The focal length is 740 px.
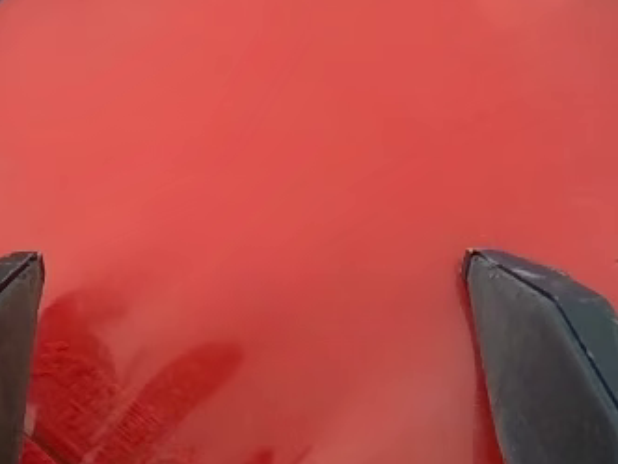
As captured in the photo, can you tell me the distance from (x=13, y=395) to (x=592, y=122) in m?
0.12

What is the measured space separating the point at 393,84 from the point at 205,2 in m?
0.04

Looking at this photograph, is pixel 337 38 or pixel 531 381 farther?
pixel 337 38

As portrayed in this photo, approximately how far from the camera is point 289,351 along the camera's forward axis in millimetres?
135

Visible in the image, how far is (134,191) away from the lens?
0.476ft

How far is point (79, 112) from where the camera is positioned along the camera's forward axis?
0.15 m

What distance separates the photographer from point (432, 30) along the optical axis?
0.16m

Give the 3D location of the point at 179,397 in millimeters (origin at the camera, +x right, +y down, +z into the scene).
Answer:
(-24, 30, 131)

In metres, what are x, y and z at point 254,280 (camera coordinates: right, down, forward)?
(-0.011, 0.009, 0.140)

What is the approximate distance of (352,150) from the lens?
0.15 metres

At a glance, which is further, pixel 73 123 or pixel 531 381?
pixel 73 123

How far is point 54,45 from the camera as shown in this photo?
15.6cm

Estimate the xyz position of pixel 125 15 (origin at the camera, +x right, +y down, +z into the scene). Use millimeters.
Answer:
(-41, -48, 160)

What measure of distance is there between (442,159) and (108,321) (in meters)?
0.07

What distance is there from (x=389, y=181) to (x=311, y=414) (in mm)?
48

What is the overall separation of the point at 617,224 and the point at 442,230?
0.107 ft

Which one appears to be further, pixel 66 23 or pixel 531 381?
pixel 66 23

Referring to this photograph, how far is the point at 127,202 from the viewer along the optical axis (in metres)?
0.14

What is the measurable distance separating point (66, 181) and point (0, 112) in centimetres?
2.3

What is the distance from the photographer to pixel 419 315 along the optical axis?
0.14 meters

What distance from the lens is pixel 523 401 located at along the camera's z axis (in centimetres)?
11.1
